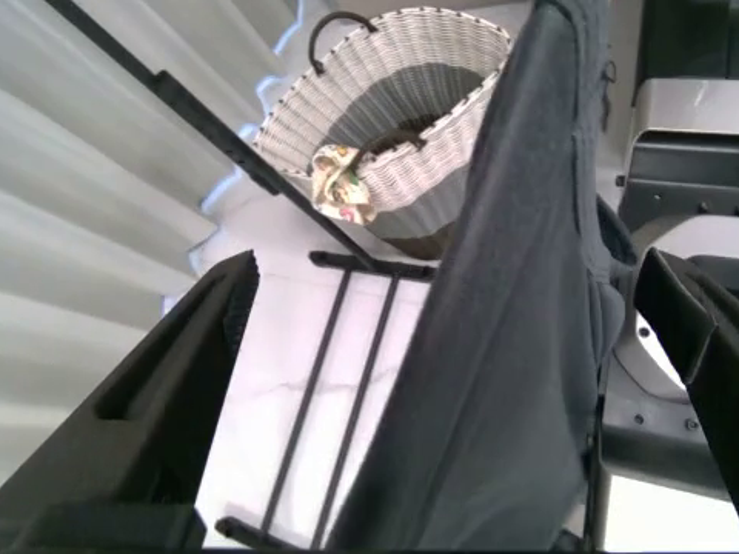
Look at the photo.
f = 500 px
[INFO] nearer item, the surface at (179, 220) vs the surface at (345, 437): the surface at (345, 437)
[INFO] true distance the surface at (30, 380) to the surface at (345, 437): 0.8 m
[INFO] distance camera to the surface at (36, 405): 1.3 m
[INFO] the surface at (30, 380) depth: 1.3 m
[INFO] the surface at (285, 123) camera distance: 1.1 m
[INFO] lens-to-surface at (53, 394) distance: 1.3 m
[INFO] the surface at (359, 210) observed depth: 0.9 m
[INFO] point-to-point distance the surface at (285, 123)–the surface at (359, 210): 0.3 m
